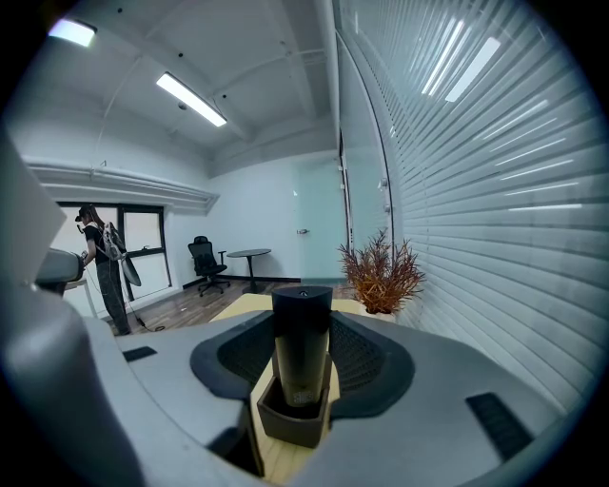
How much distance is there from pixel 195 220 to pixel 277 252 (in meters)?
2.152

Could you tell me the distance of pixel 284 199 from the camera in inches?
105.56

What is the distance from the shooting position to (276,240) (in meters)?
2.804

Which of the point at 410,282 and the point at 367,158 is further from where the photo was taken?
the point at 367,158

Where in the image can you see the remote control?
(303, 343)

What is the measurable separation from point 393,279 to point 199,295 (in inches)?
122.45

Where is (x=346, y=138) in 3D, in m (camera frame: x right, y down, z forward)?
(0.406, -1.016, 1.201)

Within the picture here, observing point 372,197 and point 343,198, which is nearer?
point 372,197

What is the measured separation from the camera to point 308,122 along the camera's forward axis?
246.1cm

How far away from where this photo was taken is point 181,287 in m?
2.468

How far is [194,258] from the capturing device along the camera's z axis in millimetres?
2360

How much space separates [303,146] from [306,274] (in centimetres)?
250.9

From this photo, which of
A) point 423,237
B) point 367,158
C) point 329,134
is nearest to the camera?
point 423,237

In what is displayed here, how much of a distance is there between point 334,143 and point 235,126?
1.943 metres

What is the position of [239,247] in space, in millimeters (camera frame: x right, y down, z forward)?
(-1470, 129, 3036)

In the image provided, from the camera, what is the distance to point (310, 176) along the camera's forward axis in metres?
2.518

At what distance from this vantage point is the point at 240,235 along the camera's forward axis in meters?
2.993

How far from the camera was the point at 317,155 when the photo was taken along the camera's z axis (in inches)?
97.29
